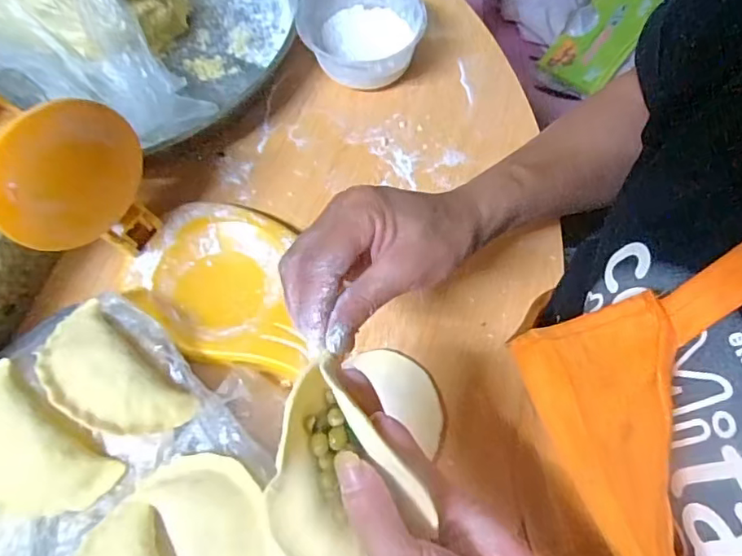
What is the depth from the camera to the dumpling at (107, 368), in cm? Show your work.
Edge pixels: (59, 323), (171, 431)
Real size across the view ≈ 10.2 cm
Size in the image = sqrt((171 - 59)^2 + (431 - 323)^2) = 156 px
Focal length ≈ 550 px
Depth = focal length * real size / size in the image = 550 * 10.2 / 156 = 36.0 cm
